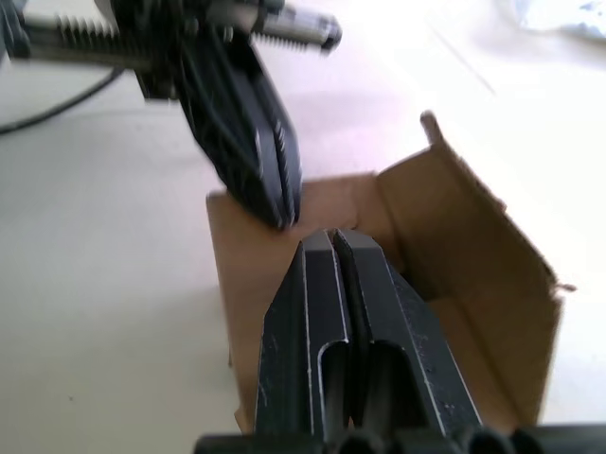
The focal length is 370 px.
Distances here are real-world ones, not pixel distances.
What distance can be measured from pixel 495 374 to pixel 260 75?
4.56 inches

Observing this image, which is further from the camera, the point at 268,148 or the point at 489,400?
the point at 268,148

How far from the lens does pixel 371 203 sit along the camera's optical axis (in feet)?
0.446

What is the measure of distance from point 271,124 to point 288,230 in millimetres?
35

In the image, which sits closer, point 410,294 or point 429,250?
point 410,294

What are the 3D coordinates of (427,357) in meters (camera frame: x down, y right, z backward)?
(0.021, 0.020, -0.058)

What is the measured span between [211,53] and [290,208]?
2.33 inches

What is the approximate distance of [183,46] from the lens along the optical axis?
123 mm

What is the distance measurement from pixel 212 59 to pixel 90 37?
0.135 ft

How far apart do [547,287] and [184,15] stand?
13.3 cm

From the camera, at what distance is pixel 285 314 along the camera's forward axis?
0.216 ft

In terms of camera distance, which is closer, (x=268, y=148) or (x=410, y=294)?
(x=410, y=294)

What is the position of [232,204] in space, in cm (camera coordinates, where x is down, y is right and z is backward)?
(-0.7, -2.4, -12.6)

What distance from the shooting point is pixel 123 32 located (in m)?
0.127

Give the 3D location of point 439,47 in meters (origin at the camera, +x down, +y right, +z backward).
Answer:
(-0.152, 0.118, -0.310)

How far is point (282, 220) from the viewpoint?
0.120m

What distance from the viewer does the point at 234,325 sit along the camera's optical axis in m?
0.099

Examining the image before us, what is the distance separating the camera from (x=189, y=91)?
0.403 feet

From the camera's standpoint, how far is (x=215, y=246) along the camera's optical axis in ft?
0.378

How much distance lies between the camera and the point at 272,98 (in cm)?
12.7

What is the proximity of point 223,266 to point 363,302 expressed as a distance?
0.185 feet
